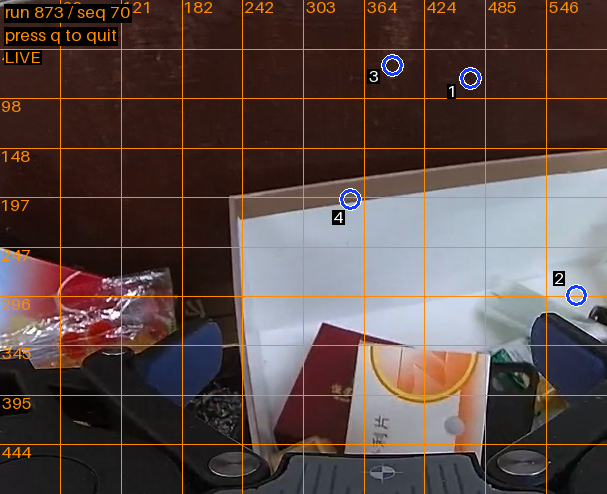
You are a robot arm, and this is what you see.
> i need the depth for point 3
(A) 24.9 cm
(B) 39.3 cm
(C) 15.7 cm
A
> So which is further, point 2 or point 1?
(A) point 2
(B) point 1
A
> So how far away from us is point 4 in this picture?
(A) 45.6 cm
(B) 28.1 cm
B
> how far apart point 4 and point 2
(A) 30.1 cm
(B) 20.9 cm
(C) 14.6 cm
B
